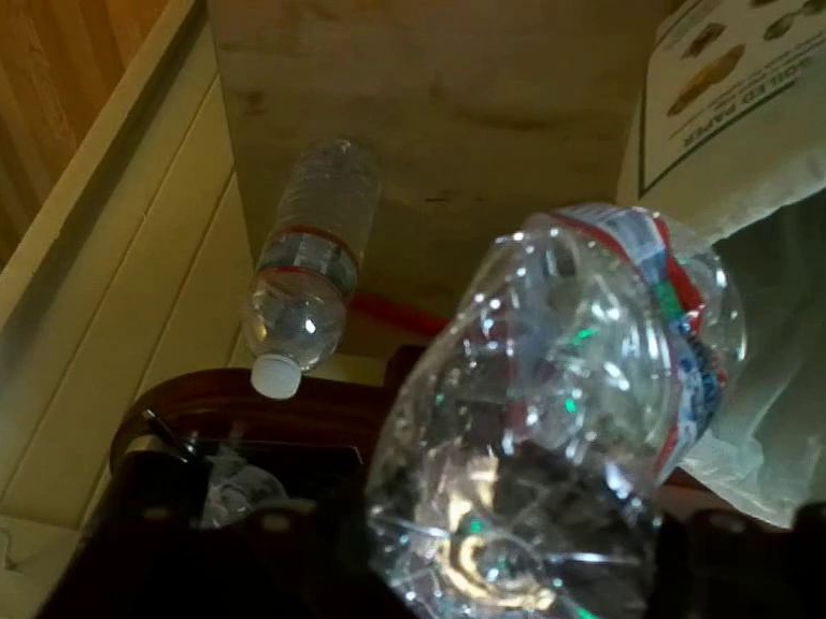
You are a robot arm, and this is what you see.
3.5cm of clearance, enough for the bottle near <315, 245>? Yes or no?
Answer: No
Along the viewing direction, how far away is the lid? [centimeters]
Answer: About 45.3cm
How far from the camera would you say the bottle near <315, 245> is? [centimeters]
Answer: About 47.8cm
